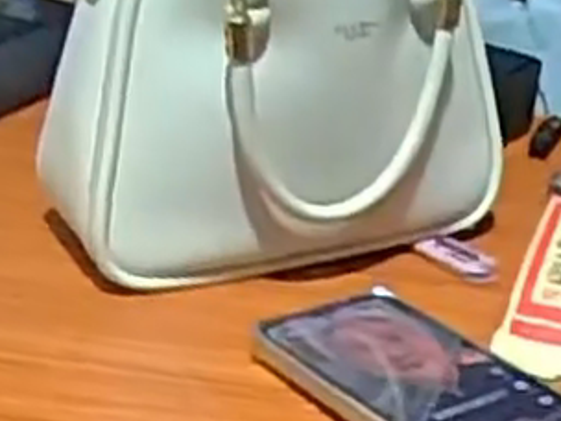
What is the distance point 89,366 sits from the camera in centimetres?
56.8

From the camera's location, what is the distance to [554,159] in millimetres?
831

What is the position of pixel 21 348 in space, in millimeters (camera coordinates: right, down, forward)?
(-111, 59, 577)

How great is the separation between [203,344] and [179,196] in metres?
0.072

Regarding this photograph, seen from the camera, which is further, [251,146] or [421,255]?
[421,255]

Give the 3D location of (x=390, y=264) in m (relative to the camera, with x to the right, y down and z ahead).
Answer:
(0.056, 0.028, 0.669)

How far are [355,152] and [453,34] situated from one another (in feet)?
0.244

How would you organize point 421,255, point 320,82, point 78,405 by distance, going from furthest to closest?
point 421,255
point 320,82
point 78,405

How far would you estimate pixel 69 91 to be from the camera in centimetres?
63.5

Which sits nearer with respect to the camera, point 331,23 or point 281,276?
point 331,23

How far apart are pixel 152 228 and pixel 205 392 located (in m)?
0.095

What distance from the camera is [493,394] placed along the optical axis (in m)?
0.532

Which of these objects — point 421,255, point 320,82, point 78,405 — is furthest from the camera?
point 421,255

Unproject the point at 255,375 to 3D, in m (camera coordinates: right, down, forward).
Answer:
(-0.011, 0.071, 0.568)

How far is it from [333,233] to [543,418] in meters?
0.162

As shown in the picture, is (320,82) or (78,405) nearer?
(78,405)

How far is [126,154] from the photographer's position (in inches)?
23.68

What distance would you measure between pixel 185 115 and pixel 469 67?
5.88 inches

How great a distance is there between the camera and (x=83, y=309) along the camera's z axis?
2.006ft

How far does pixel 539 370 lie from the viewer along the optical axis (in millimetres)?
594

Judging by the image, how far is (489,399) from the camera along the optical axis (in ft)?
1.735

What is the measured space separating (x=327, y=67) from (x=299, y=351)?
13.0cm

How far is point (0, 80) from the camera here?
0.802 meters
